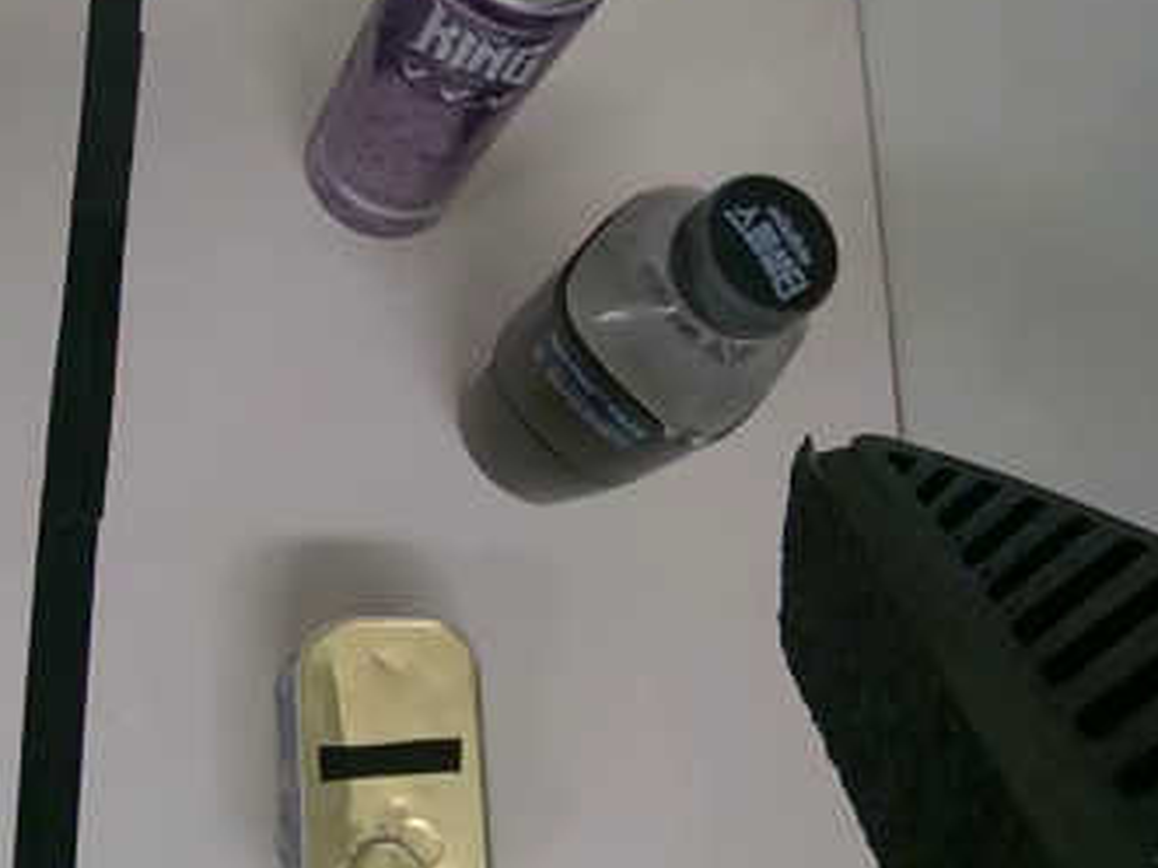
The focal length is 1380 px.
* **sensor-to-tin at (379, 708) distance:** 40.4 cm
* **width of the black cap:** 4.1 cm
* **width (the bottle at (659, 341)):** 6.4 cm
